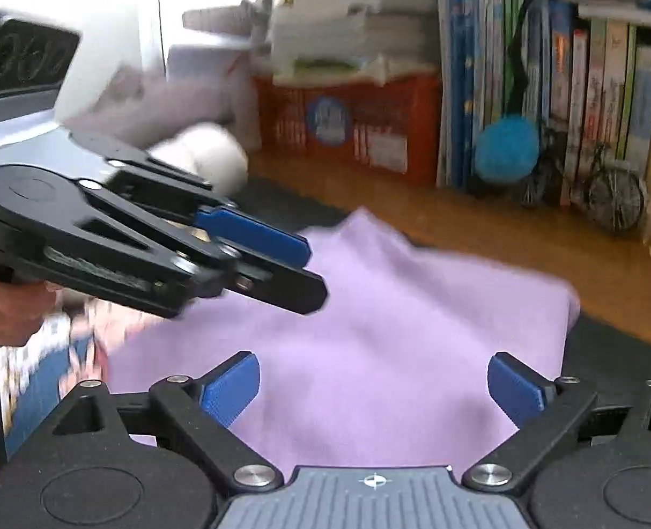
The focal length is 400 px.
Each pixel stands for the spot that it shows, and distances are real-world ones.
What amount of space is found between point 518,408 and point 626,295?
0.817 ft

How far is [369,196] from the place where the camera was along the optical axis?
46.5 centimetres

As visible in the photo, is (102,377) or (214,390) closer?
(214,390)

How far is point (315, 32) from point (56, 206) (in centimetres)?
42.3

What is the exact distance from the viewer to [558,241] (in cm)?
34.3

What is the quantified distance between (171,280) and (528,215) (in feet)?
1.257

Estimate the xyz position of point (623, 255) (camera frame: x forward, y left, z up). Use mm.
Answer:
(308, -283, 8)

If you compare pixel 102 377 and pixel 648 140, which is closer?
pixel 102 377

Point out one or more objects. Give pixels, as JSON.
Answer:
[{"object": "cloth", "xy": [392, 338]}]

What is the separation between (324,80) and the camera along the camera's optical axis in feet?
1.451

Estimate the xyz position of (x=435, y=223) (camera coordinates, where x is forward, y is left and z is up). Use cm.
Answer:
(39.3, -11.0, 4.1)

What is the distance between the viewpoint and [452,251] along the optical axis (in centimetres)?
34.4

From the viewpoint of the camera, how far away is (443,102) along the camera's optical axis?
0.434 m

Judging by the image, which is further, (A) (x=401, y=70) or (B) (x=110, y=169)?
(A) (x=401, y=70)

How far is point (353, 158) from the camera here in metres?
0.562

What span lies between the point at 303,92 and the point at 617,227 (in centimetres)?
48.4

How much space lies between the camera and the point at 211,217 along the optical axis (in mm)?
199

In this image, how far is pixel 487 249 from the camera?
13.44 inches
